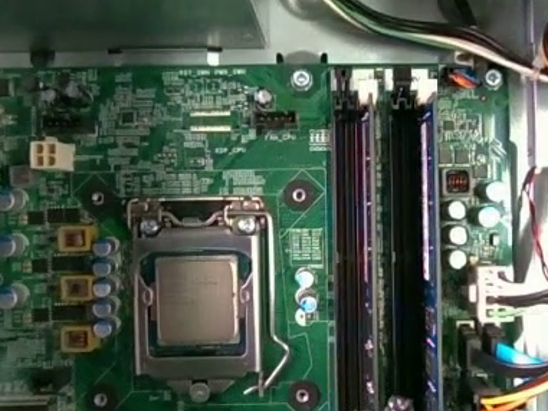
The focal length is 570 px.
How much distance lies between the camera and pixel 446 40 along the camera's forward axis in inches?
8.09

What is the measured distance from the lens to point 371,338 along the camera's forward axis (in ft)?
0.68

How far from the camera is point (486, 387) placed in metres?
0.19

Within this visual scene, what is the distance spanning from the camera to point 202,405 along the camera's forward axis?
0.710 ft

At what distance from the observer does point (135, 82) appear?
0.22m

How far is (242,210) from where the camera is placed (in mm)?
215

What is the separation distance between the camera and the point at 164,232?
0.21 metres

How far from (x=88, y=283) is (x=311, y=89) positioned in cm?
10.9

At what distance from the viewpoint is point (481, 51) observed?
0.659 feet

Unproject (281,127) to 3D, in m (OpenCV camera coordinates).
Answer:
(0.003, -0.029, 0.214)

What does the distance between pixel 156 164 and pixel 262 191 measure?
1.62 inches

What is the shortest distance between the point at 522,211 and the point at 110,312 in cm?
16.1

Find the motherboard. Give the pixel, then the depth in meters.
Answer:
[216, 105], 0.219 meters

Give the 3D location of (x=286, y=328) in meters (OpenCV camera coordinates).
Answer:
(0.005, 0.046, 0.214)

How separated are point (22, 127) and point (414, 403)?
7.00 inches
